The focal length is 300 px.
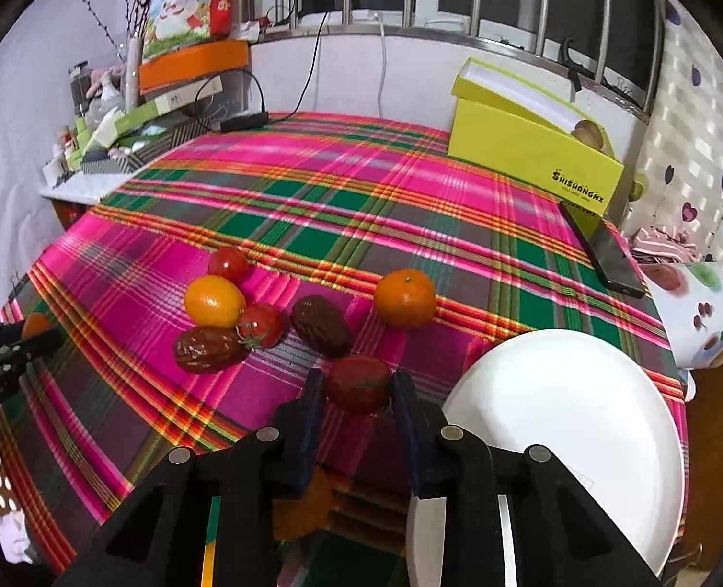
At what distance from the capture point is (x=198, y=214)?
10.29 inches

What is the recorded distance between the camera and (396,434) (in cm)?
13.3

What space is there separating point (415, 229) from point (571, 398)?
18.2 centimetres

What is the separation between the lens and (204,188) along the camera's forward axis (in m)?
0.30

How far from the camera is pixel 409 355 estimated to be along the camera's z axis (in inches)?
6.45

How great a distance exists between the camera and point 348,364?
4.63 inches

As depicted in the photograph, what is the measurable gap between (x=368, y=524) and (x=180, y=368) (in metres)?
0.14

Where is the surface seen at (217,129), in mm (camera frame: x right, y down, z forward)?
(-311, -362, 514)

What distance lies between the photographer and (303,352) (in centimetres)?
16.3

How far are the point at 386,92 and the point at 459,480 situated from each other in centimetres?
69.0

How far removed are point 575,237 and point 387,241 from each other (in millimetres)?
233

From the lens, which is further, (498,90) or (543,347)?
(498,90)

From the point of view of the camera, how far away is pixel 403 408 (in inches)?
3.65

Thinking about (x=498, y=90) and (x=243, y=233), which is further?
(x=498, y=90)

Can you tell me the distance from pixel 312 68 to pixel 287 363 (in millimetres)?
693

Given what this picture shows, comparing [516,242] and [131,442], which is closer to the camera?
[131,442]

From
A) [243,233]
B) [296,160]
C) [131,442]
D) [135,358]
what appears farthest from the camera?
[296,160]

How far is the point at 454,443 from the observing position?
2.84 inches

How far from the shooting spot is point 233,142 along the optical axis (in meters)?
0.42

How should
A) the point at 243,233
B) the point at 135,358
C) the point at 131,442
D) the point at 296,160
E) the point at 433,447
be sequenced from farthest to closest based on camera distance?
the point at 296,160 → the point at 243,233 → the point at 135,358 → the point at 131,442 → the point at 433,447

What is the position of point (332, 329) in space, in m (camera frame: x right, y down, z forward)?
(-0.015, 0.019, 0.153)

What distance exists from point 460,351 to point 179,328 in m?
0.18

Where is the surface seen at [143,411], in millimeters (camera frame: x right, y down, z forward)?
(-126, 67, 126)
